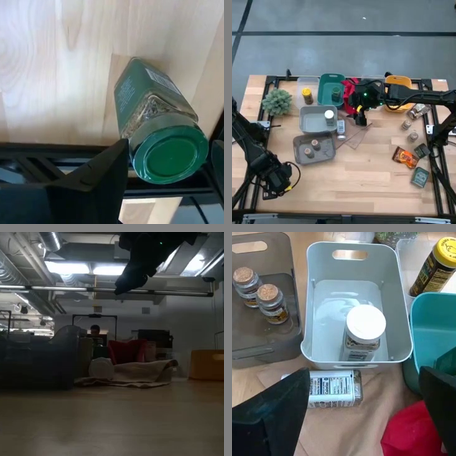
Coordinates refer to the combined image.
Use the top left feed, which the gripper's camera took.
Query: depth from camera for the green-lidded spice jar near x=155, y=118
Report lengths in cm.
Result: 11.3
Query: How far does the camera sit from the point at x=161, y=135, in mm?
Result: 105
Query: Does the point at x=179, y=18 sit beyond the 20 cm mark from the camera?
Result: no
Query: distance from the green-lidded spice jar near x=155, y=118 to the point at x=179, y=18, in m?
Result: 0.108
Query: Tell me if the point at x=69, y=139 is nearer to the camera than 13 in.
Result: yes
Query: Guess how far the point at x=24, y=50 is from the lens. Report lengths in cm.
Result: 18.0
